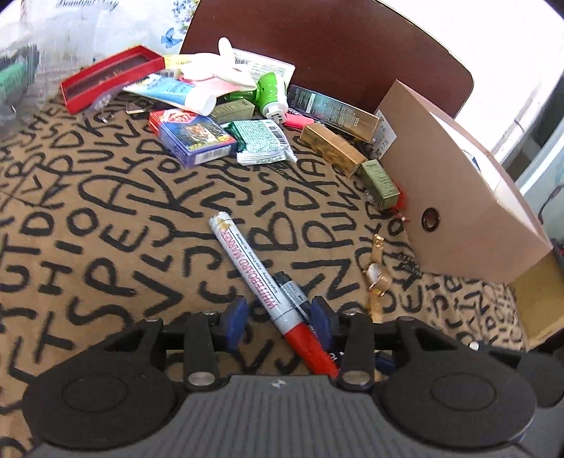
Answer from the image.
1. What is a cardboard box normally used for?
It is used for storing or carrying things.
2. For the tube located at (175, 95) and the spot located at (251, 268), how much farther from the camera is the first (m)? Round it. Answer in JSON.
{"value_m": 0.07}
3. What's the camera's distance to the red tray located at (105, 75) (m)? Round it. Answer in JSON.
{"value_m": 0.25}
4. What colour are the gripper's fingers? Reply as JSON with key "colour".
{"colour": "black"}
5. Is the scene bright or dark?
Bright
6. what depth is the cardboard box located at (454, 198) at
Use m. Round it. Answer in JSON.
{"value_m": 0.21}
